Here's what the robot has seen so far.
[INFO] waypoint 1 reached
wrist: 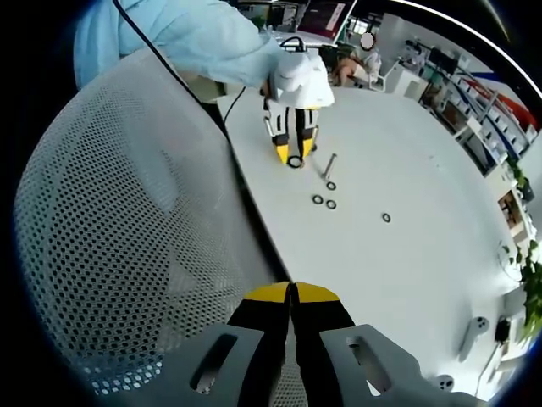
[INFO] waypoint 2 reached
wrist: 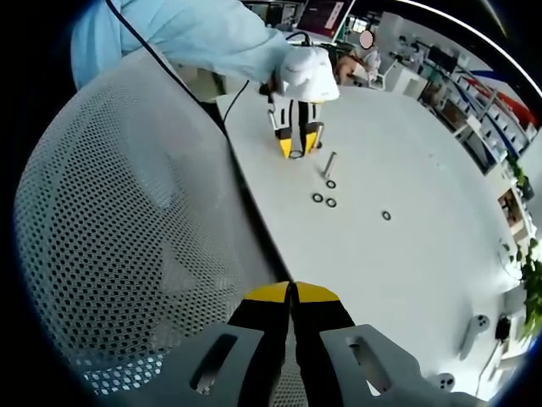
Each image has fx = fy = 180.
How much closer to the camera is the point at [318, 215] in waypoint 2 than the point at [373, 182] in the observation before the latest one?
5.2 centimetres

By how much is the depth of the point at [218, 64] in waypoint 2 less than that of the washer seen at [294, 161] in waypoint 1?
14.1 centimetres

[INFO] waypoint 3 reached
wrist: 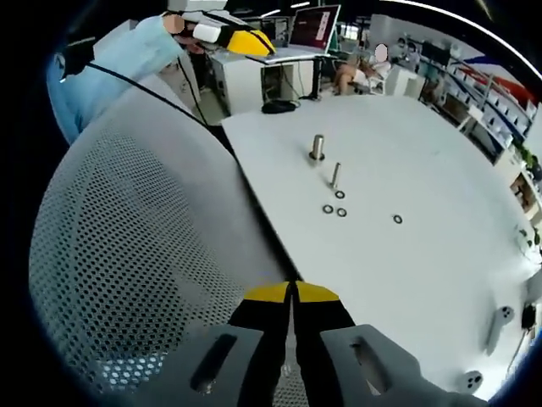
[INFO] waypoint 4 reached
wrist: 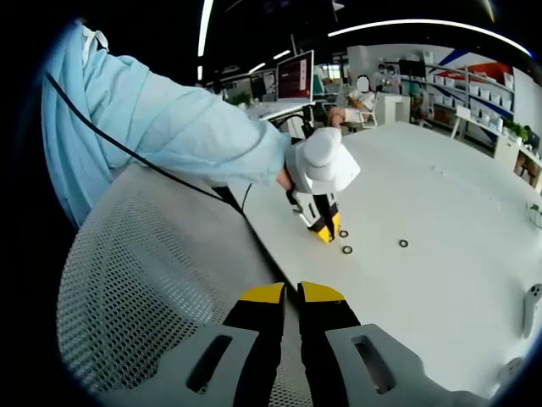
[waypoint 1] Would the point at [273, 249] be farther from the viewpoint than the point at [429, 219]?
Nope

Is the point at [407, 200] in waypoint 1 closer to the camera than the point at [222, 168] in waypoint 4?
Nope

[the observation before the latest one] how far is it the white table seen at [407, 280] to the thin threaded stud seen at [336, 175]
Around 23.2 centimetres

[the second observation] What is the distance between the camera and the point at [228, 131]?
Around 37.8 centimetres

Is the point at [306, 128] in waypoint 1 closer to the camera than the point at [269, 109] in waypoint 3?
Yep

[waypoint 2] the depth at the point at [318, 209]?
Around 29.6 centimetres

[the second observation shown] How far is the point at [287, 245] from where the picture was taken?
Around 26.1 centimetres

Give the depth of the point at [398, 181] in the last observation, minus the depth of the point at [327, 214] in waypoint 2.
14.9 centimetres

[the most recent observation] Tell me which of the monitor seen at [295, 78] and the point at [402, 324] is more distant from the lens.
The monitor seen at [295, 78]

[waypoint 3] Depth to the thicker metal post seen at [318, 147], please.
Around 34.8 centimetres

